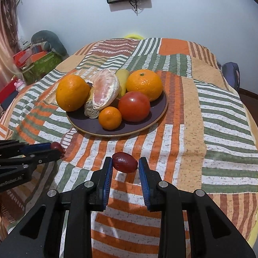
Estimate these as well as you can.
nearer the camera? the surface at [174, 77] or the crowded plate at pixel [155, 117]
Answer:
crowded plate at pixel [155, 117]
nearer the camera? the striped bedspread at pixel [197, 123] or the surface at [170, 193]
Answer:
surface at [170, 193]
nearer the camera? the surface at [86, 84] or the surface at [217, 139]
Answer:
surface at [217, 139]
